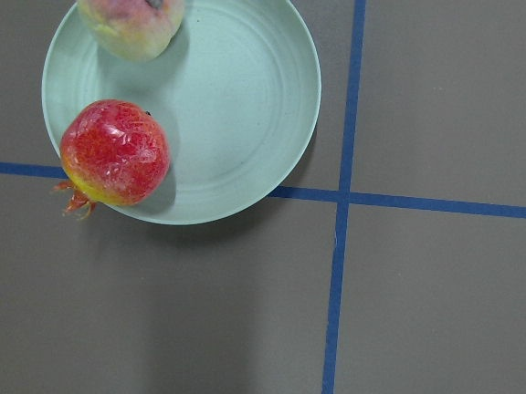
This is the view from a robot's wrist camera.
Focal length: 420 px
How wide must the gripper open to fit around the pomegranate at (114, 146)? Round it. 8 cm
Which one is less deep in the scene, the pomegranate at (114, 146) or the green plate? the pomegranate
